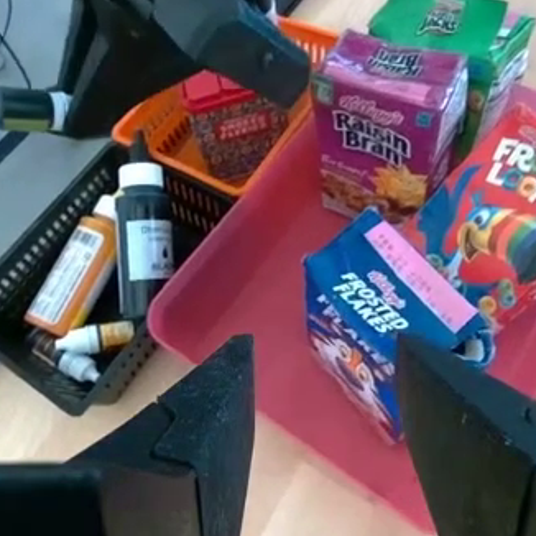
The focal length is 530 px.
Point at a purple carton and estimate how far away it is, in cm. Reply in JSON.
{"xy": [388, 104], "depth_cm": 26.5}
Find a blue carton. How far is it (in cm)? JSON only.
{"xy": [375, 339], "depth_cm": 20.6}
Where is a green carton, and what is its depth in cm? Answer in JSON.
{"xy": [451, 18], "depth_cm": 28.1}
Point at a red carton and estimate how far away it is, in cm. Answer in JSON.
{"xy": [523, 212], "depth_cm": 26.8}
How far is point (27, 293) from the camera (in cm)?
34.6
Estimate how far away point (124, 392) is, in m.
0.331
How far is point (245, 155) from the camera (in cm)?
38.0
